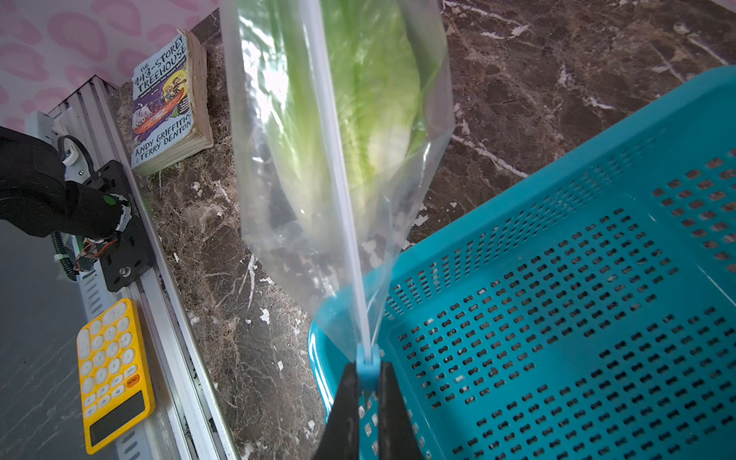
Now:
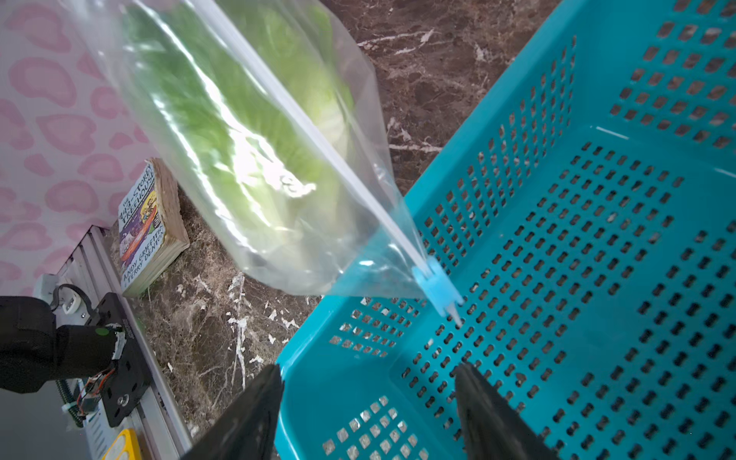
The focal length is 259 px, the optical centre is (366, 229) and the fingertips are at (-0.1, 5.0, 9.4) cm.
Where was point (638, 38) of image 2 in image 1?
[713, 146]
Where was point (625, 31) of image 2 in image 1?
[708, 134]
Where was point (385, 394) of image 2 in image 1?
[383, 348]
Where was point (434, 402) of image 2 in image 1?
[419, 366]
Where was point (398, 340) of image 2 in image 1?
[406, 311]
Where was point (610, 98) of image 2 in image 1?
[659, 182]
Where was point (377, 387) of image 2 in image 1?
[379, 341]
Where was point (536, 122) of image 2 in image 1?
[597, 181]
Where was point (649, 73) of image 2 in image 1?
[702, 178]
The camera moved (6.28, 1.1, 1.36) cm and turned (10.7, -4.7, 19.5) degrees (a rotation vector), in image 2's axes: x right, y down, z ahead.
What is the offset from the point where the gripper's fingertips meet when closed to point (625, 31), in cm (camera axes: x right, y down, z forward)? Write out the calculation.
In image 1: (708, 134)
Lens distortion: small
Corrected for the turn = (708, 134) rotated by (-10.7, 4.7, -19.5) degrees = (690, 67)
Shift in x = 690 − 625 = 65 px
Pixels from centre = 690 − 366 = 324 px
Depth = (focal length × move right − pixels from centre × move ahead) ÷ shift = (259 × 6.28 − 324 × 1.36) ÷ 65 = (1626.52 − 440.64) ÷ 65 = 1185.88 ÷ 65 = 18.2 cm
Right of the camera ≈ 18.3 cm
Down from the camera ≈ -13.1 cm
Offset = (right, down, depth) − fingertips = (18.3, -13.1, 18.2) − (-0.1, 5.0, 9.4) = (18.4, -18.1, 8.8) cm
Between the fingers? no
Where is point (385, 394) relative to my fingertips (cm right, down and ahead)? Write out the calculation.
In image 1: (383, 348)
Lens distortion: small
Corrected for the turn = (383, 348) rotated by (-10.7, 4.7, -19.5) degrees = (460, 396)
Shift in x = 460 − 385 = 75 px
Pixels from centre = 460 − 366 = 94 px
Depth = (focal length × move right − pixels from centre × move ahead) ÷ shift = (259 × 6.28 − 94 × 1.36) ÷ 75 = (1626.52 − 127.84) ÷ 75 = 1498.68 ÷ 75 = 20.0 cm
Right of the camera ≈ 1.5 cm
Down from the camera ≈ 11.9 cm
Offset = (right, down, depth) − fingertips = (1.5, 11.9, 20.0) − (-0.1, 5.0, 9.4) = (1.6, 6.9, 10.6) cm
Between the fingers? no
